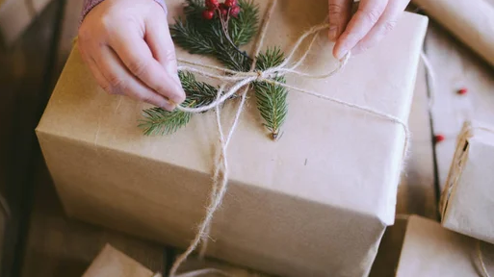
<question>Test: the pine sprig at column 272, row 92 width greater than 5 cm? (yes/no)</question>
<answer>no</answer>
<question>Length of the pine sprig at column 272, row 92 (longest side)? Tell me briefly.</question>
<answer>close to 8.7 cm</answer>
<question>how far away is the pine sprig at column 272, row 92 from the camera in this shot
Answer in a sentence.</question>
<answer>I'd estimate 81.2 cm.</answer>
